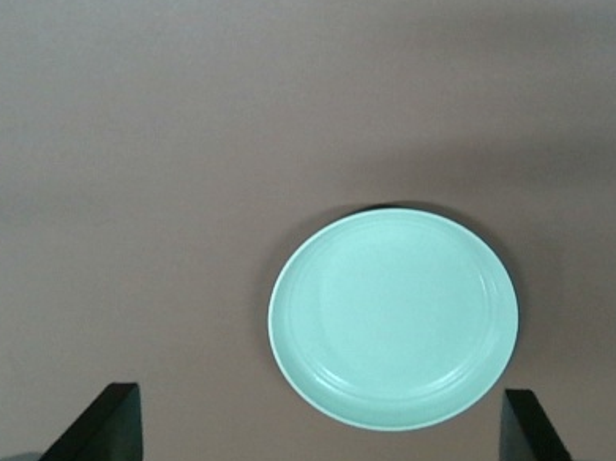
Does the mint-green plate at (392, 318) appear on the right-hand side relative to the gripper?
yes
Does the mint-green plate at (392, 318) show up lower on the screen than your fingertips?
no
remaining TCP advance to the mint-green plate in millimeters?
347 millimeters
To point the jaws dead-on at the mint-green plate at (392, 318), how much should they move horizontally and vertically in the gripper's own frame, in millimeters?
right by 37 millimeters and down by 79 millimeters
